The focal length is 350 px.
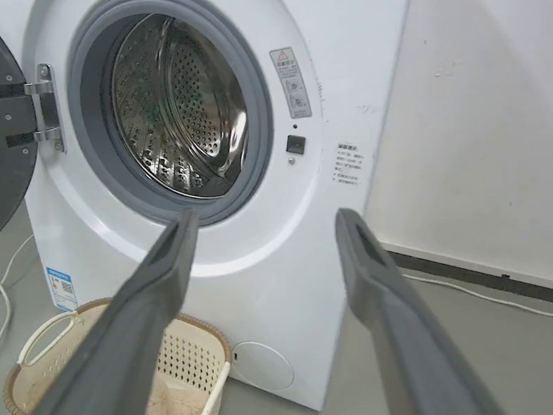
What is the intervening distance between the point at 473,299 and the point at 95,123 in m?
0.995

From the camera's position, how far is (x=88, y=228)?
0.596 m

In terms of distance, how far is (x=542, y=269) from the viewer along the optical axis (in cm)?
92.6

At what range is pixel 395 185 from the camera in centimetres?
94.8

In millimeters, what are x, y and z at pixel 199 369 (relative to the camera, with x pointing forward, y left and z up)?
(615, 139, -290)

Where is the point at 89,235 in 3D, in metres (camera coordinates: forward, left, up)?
(0.602, 0.339, -0.051)

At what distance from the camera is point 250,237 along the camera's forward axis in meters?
0.506

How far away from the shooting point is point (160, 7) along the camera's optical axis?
406mm

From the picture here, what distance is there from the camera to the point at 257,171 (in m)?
0.459

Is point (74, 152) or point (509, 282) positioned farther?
point (509, 282)

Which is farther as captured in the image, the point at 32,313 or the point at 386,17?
the point at 32,313

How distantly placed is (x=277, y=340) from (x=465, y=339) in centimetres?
51.7

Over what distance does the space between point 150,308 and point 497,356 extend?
930 millimetres

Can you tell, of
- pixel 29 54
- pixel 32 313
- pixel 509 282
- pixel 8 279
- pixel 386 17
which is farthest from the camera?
pixel 509 282

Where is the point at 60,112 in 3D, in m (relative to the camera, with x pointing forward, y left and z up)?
(0.531, 0.353, 0.154)

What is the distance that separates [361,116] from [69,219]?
20.99 inches

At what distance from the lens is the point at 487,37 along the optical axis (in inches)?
29.55

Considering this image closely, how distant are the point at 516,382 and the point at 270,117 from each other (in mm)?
750

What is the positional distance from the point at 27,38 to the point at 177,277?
59.1cm

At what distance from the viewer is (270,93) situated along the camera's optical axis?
16.23 inches

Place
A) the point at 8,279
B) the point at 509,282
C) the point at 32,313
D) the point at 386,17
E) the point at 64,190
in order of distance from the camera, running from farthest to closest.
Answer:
1. the point at 509,282
2. the point at 8,279
3. the point at 32,313
4. the point at 64,190
5. the point at 386,17

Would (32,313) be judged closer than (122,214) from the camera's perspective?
No

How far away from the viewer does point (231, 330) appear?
58.3 centimetres
